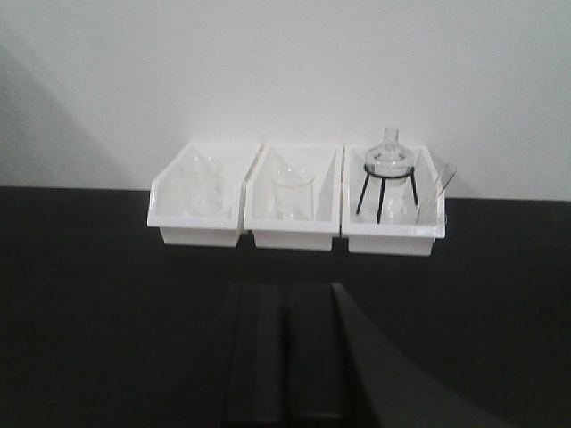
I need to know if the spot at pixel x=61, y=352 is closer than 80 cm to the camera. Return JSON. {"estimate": true}
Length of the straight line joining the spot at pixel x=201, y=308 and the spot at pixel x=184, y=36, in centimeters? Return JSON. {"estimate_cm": 49.4}
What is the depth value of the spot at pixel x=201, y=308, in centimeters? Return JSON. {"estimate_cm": 62.8}
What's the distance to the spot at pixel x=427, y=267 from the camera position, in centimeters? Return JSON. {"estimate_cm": 69.2}
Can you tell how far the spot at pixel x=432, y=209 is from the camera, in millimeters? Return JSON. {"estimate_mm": 700}
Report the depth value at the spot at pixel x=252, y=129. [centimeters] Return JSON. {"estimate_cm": 87.8}
